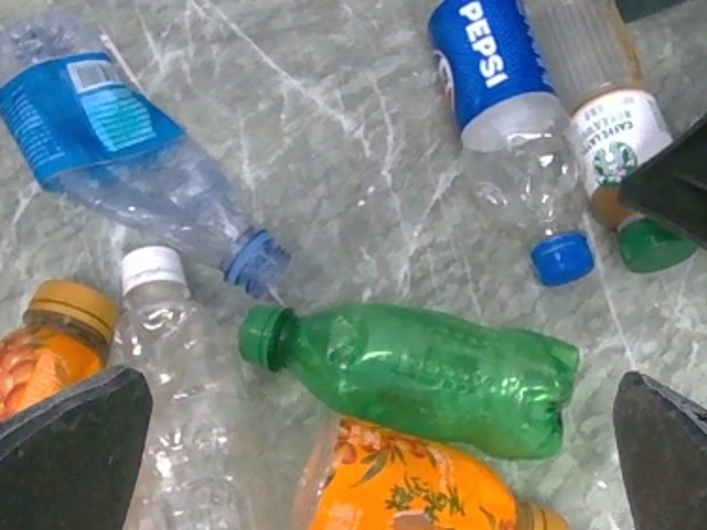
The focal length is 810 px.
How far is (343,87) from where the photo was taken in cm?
49.4

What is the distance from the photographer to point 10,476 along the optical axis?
0.101 m

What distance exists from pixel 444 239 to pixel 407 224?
23 mm

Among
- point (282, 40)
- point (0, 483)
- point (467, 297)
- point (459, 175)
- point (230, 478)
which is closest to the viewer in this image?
point (0, 483)

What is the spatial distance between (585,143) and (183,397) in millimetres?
247

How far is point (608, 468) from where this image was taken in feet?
1.297

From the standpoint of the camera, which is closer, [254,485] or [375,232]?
[254,485]

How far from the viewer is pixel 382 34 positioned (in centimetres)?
51.2

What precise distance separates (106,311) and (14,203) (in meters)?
0.109

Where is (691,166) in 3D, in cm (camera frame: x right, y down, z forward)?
(14.9, -4.4, 34.8)

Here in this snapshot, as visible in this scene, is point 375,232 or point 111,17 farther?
point 111,17

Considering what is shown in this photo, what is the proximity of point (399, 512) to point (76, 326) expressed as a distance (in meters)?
0.172

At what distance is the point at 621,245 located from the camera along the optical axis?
1.394 ft

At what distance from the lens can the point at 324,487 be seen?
31.8cm

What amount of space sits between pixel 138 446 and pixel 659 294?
35.6 cm

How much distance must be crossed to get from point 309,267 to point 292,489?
118mm

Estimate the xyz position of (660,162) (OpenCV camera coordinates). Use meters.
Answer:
(0.141, -0.047, 0.364)

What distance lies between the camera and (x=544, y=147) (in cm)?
43.0

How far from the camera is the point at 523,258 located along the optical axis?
0.446 meters

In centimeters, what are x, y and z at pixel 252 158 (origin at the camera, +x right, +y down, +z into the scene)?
(-5.6, -6.0, 47.1)

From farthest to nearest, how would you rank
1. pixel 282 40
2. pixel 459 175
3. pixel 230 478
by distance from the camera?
1. pixel 282 40
2. pixel 459 175
3. pixel 230 478

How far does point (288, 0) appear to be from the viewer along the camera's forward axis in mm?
523

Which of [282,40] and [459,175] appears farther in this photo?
[282,40]
